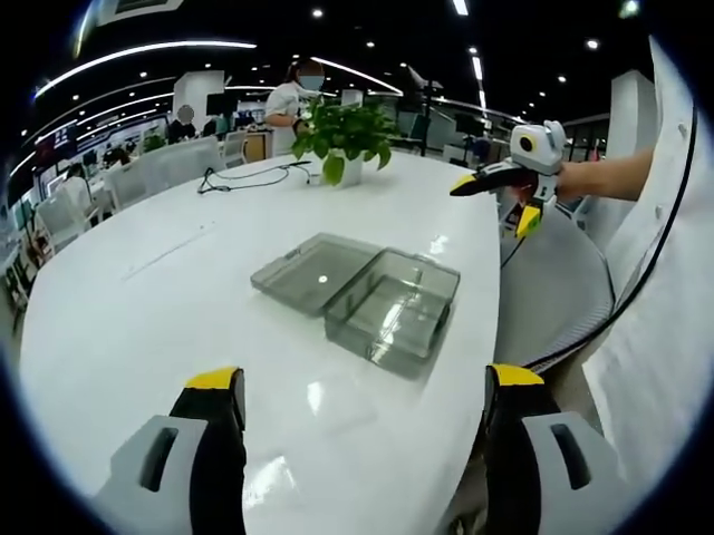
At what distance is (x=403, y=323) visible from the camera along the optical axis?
28.4cm

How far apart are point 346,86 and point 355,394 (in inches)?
238.25

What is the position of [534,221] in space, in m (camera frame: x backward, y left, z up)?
(-0.238, -0.222, 0.058)

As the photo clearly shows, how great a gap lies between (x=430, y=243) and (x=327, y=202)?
0.986ft

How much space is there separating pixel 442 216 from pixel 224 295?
1.812 ft

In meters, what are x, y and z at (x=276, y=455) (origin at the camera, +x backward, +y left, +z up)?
(-0.141, 0.073, -0.160)

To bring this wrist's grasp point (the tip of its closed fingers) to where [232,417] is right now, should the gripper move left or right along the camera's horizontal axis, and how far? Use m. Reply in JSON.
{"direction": "left", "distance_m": 0.050}

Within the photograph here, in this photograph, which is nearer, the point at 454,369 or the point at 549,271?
the point at 454,369

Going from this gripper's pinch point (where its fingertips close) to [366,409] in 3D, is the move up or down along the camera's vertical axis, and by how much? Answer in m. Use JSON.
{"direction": "down", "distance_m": 0.075}

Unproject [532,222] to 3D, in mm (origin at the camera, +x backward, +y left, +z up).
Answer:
(-238, -217, 56)

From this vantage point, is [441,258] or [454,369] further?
[441,258]

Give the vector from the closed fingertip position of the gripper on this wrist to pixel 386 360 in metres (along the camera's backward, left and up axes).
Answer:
(-0.117, -0.022, -0.040)

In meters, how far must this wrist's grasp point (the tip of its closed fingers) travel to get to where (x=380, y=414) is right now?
0.107

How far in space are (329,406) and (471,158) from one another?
509.8 cm

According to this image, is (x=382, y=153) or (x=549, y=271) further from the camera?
(x=382, y=153)

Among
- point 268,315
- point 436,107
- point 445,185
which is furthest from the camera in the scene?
point 436,107

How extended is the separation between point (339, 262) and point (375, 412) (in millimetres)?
212

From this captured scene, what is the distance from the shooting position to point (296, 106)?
1312 mm

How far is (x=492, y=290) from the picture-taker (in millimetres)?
359

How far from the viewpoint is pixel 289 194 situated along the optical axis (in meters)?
0.645

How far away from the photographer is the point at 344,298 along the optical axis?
27.1cm

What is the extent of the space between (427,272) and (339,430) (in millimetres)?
237

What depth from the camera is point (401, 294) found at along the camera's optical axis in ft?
1.081

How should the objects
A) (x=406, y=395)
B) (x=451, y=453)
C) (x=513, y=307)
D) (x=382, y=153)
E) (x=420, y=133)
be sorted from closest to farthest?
(x=451, y=453)
(x=406, y=395)
(x=513, y=307)
(x=382, y=153)
(x=420, y=133)

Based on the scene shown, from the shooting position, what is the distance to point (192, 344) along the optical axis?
0.703ft

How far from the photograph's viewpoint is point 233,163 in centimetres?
236.0

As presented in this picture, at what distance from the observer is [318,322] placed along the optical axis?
276mm
